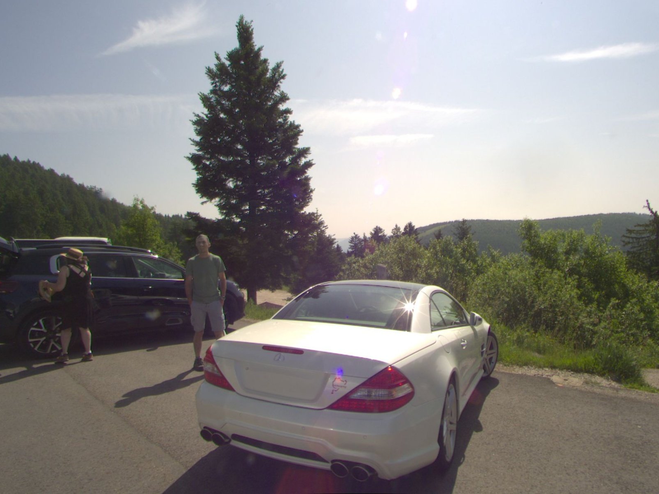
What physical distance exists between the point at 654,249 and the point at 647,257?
2.48 meters

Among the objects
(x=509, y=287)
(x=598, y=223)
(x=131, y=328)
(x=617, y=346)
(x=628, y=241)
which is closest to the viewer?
(x=131, y=328)

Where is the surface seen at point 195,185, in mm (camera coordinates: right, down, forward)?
(-5551, -2469, 17291)

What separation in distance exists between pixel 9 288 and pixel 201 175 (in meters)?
11.3

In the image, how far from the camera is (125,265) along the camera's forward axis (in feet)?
23.4

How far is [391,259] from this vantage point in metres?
22.2

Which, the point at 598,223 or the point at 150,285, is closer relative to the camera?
the point at 150,285

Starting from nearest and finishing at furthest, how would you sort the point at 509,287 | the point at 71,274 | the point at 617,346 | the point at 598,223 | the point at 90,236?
the point at 71,274, the point at 617,346, the point at 509,287, the point at 598,223, the point at 90,236

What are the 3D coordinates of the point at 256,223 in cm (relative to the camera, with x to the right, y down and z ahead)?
(-331, -101, 1870)

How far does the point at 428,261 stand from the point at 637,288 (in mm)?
9518

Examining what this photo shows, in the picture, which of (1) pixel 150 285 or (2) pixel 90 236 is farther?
(2) pixel 90 236

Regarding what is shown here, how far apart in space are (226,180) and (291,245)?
3762mm

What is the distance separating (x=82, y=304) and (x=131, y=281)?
1.14m

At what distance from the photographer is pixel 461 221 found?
27.8m

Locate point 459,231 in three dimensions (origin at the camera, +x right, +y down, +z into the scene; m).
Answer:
(9.02, -1.08, 27.64)

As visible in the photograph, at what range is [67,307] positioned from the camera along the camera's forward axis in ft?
19.5

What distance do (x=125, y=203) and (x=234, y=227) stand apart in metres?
7.74

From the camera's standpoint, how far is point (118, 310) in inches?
272

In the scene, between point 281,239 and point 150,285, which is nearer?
point 150,285

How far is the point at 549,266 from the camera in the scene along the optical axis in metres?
14.7

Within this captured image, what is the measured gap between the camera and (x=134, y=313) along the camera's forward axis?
7.11 meters

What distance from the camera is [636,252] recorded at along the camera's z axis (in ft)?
162

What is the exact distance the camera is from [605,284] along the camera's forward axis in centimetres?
1436
